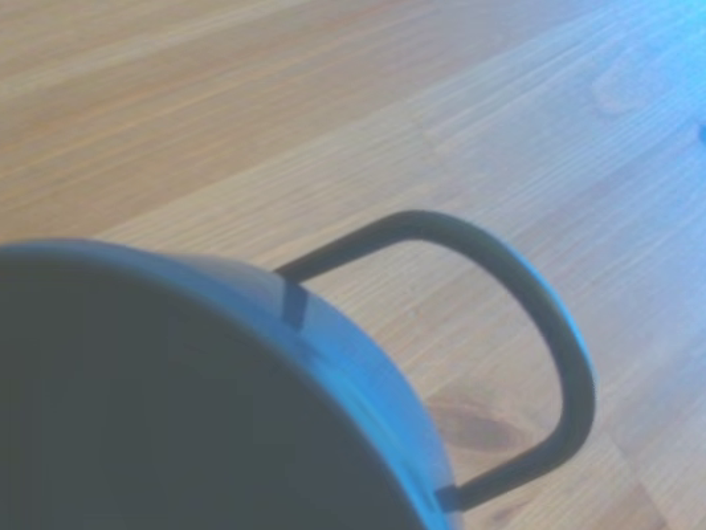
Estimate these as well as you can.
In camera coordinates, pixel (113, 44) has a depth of 25.4 cm.
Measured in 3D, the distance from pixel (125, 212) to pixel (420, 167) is 10.7 cm.
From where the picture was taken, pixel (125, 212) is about 23.6 cm away.
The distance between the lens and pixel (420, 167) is 29.1 cm.
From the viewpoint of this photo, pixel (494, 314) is 28.3 cm away.
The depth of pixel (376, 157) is 28.4 cm.
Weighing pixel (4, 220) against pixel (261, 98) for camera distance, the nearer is pixel (4, 220).
